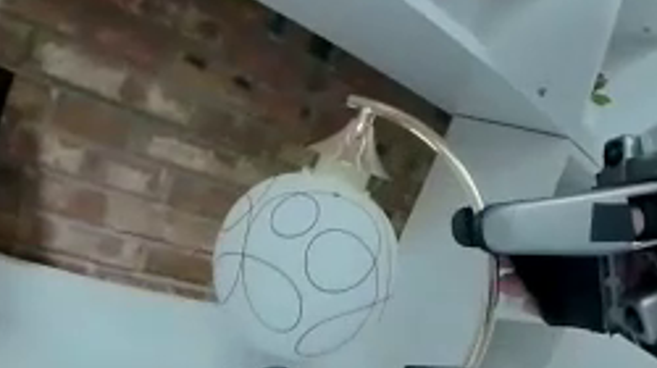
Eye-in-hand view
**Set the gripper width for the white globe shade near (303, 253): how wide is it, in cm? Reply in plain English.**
The white globe shade near (303, 253) measures 11.5 cm across.

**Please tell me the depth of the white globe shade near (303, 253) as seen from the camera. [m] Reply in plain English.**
The white globe shade near (303, 253) is at a depth of 0.227 m.

